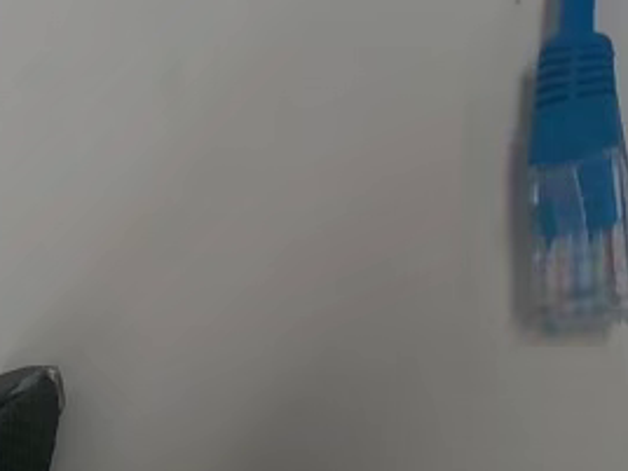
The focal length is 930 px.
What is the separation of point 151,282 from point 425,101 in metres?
0.04

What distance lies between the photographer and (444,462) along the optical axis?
102mm

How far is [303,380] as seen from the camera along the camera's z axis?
4.19 inches

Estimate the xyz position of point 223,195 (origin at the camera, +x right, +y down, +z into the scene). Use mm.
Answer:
(-11, -5, 118)

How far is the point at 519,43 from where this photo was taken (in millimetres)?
130

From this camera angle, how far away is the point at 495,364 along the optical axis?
107 millimetres

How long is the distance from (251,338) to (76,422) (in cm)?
2.2

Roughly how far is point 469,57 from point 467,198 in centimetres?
2.2

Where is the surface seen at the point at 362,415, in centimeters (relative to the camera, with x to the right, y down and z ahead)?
(0.5, 2.1, 10.5)

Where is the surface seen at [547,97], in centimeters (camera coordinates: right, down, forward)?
(2.8, -1.7, 11.4)

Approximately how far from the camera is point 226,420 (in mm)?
104

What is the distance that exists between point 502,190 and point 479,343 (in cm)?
2.1

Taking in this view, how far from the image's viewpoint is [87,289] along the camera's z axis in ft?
0.36

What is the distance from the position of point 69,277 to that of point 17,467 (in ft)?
0.10

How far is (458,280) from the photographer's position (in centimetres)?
11.3

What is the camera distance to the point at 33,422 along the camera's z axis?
0.09 meters

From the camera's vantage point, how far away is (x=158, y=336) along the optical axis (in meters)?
0.11
